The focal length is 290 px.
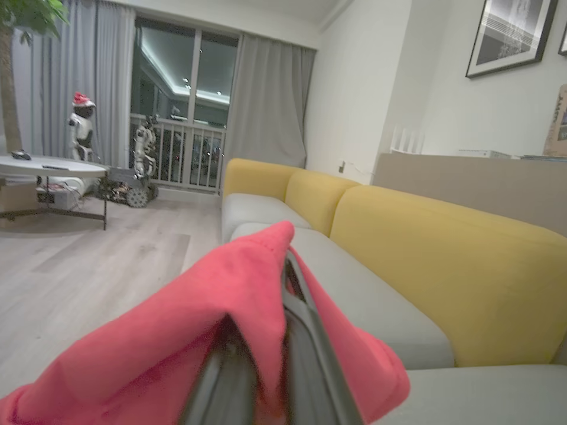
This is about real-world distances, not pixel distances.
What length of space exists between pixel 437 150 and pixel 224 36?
2974 mm

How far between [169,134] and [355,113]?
2.38 metres

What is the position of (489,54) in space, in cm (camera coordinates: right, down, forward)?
(111.7, -85.9, 161.4)

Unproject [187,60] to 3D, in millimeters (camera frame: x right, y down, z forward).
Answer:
(-1178, -1873, 3566)

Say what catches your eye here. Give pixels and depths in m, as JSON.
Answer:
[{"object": "round table", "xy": [39, 168], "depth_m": 1.754}]

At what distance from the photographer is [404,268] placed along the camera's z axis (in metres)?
1.13

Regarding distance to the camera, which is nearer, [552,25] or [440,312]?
[440,312]

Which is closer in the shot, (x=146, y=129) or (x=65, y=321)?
(x=65, y=321)

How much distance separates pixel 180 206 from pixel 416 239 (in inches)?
106.57

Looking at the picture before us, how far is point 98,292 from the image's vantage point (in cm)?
133.5

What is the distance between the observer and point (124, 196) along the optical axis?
295.4 cm

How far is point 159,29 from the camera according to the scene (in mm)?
3427

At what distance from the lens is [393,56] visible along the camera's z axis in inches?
79.21

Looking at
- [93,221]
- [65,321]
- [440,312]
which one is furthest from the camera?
[93,221]

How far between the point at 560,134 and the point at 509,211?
316 mm

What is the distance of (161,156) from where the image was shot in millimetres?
3558

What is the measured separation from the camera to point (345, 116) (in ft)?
8.62

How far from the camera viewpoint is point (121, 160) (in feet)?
10.93
